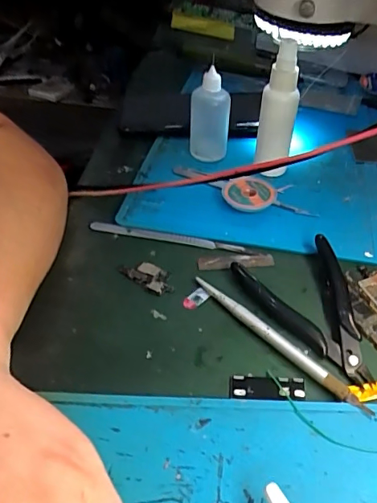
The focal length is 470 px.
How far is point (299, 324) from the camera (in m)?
0.315
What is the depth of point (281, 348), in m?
0.299
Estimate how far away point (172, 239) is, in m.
0.365
